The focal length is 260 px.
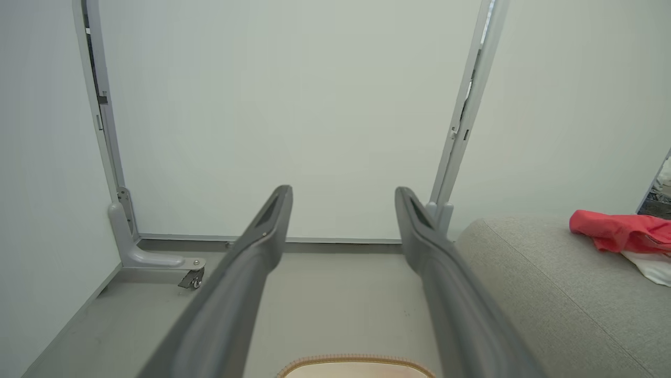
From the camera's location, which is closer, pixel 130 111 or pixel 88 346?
pixel 88 346

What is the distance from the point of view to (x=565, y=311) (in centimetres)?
38.7

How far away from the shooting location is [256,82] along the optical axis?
672mm

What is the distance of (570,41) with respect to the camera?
735 millimetres

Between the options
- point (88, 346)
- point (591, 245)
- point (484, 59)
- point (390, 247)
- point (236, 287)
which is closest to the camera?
point (236, 287)

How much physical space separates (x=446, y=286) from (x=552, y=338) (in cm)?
50.0

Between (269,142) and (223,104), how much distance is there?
154mm

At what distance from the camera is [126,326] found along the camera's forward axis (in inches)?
23.42

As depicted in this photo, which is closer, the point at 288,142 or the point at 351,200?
the point at 288,142

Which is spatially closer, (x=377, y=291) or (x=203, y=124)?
(x=203, y=124)

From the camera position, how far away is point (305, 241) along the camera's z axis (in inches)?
34.81

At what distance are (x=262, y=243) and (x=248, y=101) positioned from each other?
68.6 centimetres

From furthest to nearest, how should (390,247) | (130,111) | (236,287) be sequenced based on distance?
(390,247) → (130,111) → (236,287)

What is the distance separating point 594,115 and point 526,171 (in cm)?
29.0

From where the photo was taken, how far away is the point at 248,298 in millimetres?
70

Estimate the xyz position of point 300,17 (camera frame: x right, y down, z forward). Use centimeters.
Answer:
(-8.9, -40.4, 63.1)

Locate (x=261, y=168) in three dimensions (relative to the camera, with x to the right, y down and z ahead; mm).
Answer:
(-221, -37, 763)

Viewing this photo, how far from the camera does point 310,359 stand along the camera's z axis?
437 mm

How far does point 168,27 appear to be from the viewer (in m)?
0.595

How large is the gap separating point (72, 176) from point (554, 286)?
926mm

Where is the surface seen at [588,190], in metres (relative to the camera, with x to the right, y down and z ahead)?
(0.981, 0.040, 0.962)

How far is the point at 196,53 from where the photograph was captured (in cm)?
62.6

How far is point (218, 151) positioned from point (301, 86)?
29.8 centimetres
